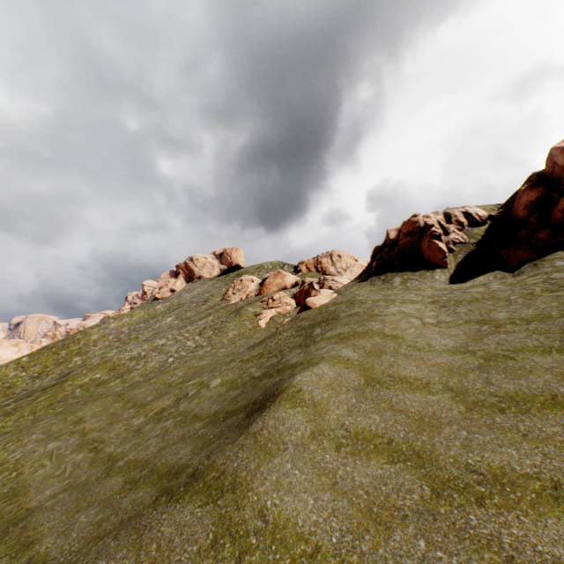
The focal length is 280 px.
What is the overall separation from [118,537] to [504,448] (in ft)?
28.7

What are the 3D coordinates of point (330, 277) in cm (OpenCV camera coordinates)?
(831, -84, 4878)

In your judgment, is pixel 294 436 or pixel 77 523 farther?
pixel 77 523

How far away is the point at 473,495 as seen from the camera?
511 centimetres

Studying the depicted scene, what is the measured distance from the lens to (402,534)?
4.75m

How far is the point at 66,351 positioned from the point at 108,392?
4233 cm

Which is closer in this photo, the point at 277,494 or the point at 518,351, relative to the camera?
the point at 277,494

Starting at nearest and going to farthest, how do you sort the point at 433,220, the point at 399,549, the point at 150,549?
the point at 399,549 → the point at 150,549 → the point at 433,220

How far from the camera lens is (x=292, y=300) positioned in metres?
49.4

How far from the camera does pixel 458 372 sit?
965cm

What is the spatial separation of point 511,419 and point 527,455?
4.37ft

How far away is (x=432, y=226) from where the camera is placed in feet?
80.7

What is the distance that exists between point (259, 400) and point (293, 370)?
2441 mm

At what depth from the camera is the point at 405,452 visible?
6582 millimetres

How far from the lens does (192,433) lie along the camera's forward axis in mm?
11547

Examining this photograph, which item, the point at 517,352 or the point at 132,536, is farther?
the point at 517,352

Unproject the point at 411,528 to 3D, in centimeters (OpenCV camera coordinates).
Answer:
(221, 421, 482)

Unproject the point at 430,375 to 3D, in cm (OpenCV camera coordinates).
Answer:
(508, 321, 966)

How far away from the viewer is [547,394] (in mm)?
7301

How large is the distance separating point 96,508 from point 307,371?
7841 millimetres

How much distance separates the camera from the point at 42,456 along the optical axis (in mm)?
15547

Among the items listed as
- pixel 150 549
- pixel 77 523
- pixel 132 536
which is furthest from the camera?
pixel 77 523

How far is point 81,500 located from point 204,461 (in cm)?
534
